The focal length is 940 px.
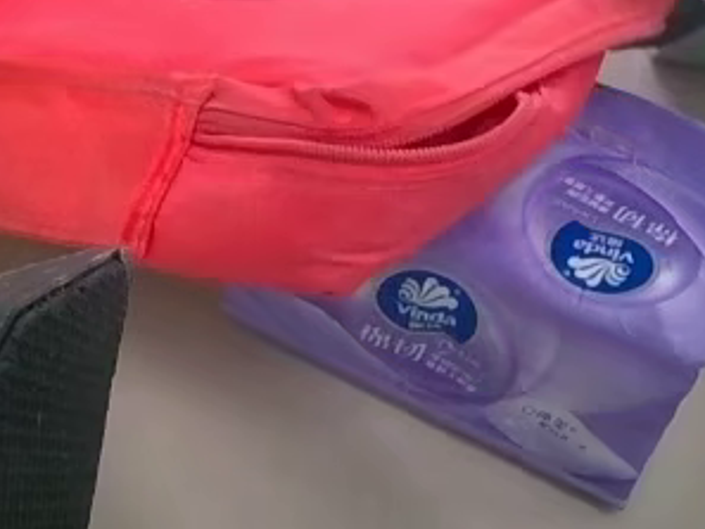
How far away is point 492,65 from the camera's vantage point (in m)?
0.20

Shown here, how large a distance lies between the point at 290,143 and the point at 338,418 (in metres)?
0.09

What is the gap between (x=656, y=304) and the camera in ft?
0.64

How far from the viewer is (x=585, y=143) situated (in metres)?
0.22

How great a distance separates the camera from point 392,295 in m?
0.21

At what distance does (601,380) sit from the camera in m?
0.20

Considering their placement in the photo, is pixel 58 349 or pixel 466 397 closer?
pixel 58 349

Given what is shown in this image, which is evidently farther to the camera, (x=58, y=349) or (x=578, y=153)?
(x=578, y=153)

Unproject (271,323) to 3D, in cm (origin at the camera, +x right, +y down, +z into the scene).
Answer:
(-2.0, 1.5, 23.8)

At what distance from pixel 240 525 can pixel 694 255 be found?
0.377 feet

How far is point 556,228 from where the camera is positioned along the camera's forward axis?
20.6 cm

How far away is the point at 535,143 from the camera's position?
0.605 feet

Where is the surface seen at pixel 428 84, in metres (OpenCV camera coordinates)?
(0.015, -0.036, 0.187)

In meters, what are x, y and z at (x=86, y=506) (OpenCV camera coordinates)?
(-0.025, 0.023, 0.088)

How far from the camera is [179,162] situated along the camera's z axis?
0.590ft

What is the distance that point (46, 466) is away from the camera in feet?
0.25

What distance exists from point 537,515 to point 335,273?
83mm

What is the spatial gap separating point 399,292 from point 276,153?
2.13 inches

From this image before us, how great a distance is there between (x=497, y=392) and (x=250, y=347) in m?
0.07

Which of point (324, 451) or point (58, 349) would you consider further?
point (324, 451)
